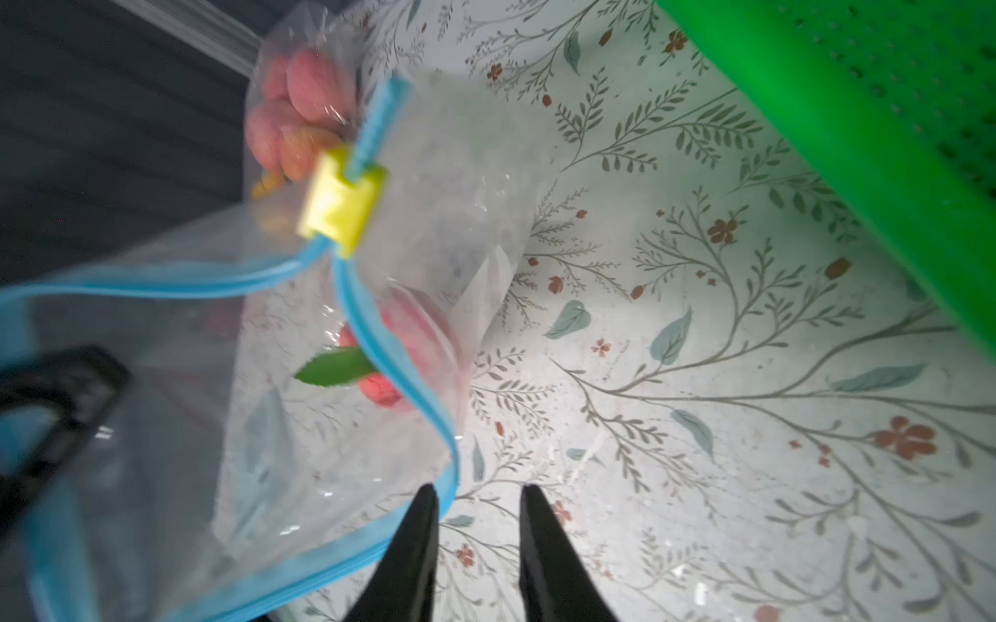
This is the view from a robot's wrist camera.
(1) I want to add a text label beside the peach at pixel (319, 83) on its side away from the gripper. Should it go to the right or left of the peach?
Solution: left
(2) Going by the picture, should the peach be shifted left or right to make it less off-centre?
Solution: right
